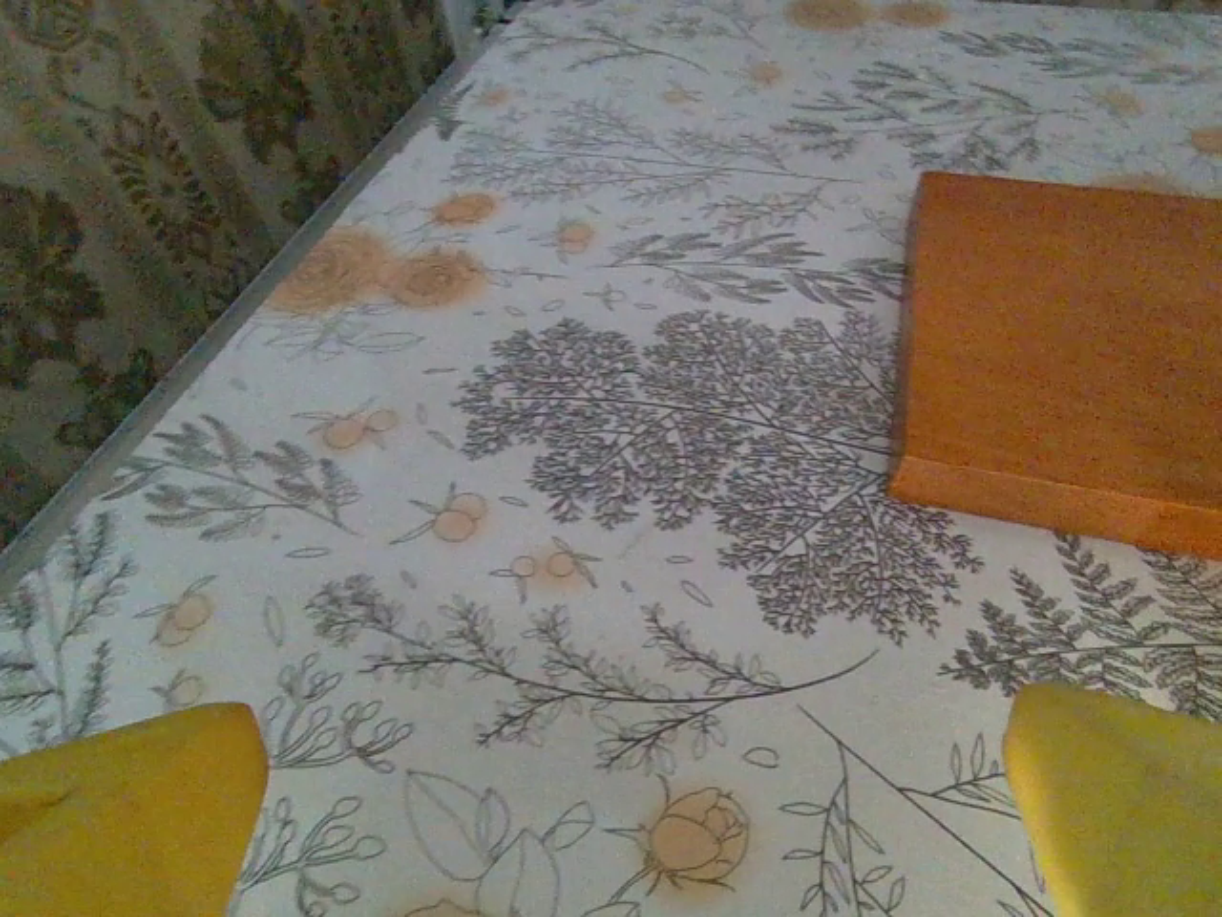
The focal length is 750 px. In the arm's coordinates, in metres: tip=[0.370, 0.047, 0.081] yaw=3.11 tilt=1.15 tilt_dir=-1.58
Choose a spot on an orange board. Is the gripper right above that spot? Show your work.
Orange board: at (1070, 363)
Where the gripper would land: (645, 850)
Error right in the picture ≈ 0.111 m
Error up in the picture ≈ 0.104 m
Picture right, in the arm's axes = (cos(yaw), sin(yaw)) = (cos(3.11), sin(3.11)) = (-1.000, 0.032)
Picture up, in the arm's axes = (-sin(yaw), cos(yaw)) = (-0.032, -1.000)
Move = error right · picture right + error up · picture up = 0.111 · (-1.000, 0.032) + 0.104 · (-0.032, -1.000) = (-0.114, -0.100) m
Goal = tip + move = (0.370, 0.047) + (-0.114, -0.100) = (0.256, -0.053) m
Length of the move = √((-0.114)² + (-0.100)²) = 0.152 m
Lined up (within 0.02 m)? 0.152 ≥ 0.02, so no
